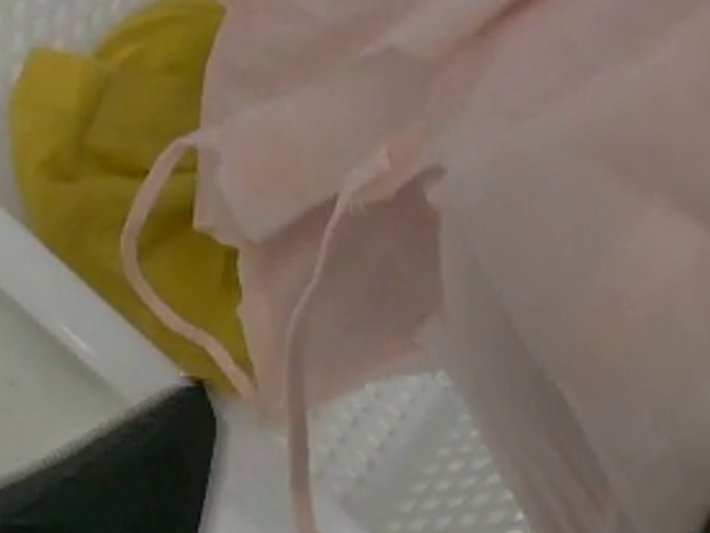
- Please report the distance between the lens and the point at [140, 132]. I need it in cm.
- 38.2 cm.
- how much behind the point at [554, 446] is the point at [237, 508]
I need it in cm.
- 26.1 cm.
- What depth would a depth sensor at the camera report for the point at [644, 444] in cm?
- 12.1 cm.
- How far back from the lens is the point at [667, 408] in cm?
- 11.8 cm.
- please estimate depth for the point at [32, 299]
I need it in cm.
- 28.4 cm.
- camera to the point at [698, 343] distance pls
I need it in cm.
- 11.6 cm.
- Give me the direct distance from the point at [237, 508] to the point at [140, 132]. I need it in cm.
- 14.6 cm.
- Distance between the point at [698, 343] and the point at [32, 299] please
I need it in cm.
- 21.1 cm.
